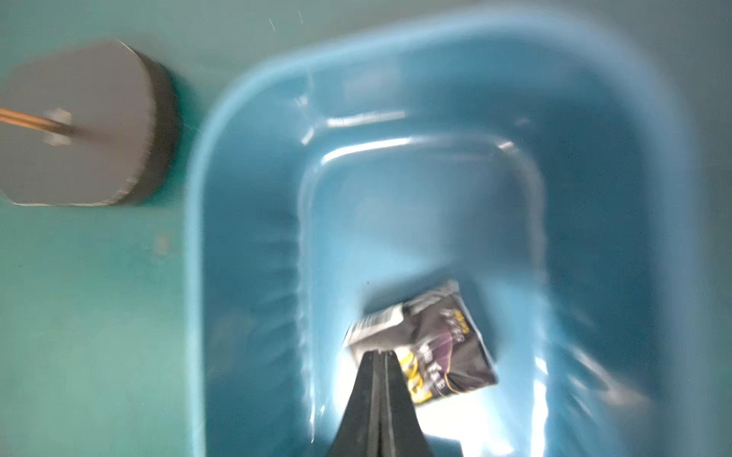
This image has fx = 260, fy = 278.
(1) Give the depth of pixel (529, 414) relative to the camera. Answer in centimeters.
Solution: About 12.6 cm
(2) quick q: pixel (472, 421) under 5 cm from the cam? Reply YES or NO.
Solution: NO
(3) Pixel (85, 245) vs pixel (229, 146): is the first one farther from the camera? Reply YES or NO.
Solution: YES
